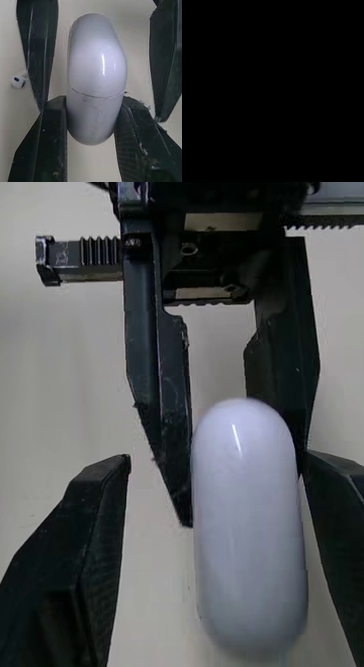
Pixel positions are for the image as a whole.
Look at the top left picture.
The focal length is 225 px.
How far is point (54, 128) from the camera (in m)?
0.07
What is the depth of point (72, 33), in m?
0.08
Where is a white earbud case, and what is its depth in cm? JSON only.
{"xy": [96, 72], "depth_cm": 7.0}
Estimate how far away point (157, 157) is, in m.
0.06
